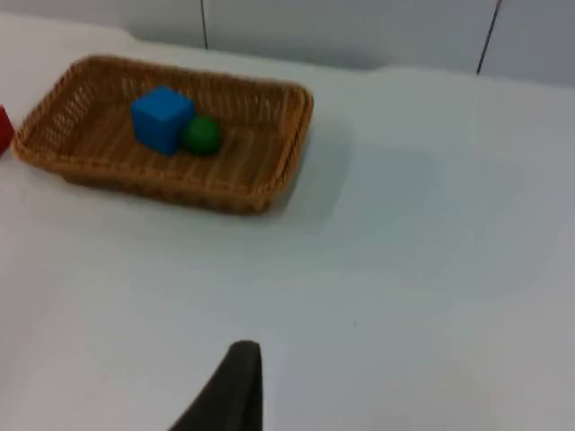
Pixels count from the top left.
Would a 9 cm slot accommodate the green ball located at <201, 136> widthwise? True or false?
true
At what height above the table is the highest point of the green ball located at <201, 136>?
It reaches 5.1 cm.
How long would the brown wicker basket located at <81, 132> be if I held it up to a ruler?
My estimate is 30.3 cm.
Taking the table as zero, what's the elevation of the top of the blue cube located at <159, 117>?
Its top is 6.7 cm up.
